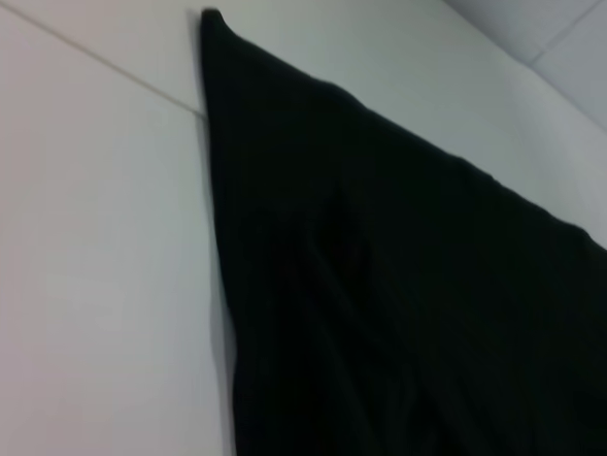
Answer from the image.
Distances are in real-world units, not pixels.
d(the point at (x=110, y=221), the point at (x=393, y=344)) = 0.143m.
range to the point at (x=526, y=327) = 0.407m.
the point at (x=393, y=344) behind the point at (x=110, y=221) (depth) = 0.059m.
the point at (x=12, y=84) distance from viewpoint = 0.252m.
camera depth of the point at (x=533, y=196) = 0.595m.
the point at (x=295, y=283) depth = 0.274m.
camera-to-point at (x=85, y=20) distance = 0.308m.
